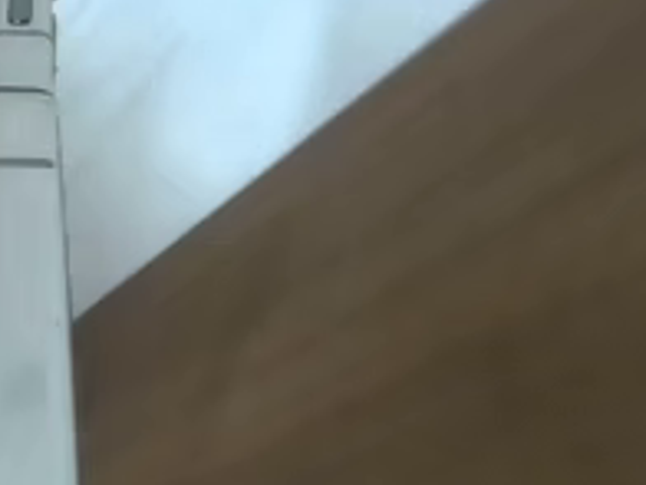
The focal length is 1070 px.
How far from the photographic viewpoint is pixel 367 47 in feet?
1.692

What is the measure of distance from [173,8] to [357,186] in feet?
0.391

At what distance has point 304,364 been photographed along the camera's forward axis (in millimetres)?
504

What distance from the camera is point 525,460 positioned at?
1.314 feet

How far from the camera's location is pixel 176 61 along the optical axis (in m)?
0.508

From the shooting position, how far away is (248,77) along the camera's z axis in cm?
52.3

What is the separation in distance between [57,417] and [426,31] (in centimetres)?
44.5

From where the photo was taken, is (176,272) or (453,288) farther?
(176,272)

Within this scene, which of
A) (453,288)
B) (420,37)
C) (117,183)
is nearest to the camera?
(453,288)

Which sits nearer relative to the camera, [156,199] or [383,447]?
[383,447]

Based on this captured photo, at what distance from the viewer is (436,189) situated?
48.0 cm

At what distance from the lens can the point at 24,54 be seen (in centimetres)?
12.2

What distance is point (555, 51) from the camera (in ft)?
1.494

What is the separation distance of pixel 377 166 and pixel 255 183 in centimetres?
9.2

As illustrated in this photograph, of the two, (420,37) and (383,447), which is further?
(420,37)

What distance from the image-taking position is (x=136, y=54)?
500 mm

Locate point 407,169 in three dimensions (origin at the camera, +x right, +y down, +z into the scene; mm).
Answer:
(34, -32, 498)

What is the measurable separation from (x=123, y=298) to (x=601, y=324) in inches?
13.03

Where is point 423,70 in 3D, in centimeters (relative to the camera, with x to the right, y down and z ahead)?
(4.2, -7.7, 51.1)

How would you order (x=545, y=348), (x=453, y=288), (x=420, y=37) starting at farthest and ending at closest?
1. (x=420, y=37)
2. (x=453, y=288)
3. (x=545, y=348)

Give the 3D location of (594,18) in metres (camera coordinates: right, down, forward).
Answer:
(0.098, -0.084, 0.447)

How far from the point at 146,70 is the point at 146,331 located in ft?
0.571

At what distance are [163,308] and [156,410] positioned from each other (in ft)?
0.207
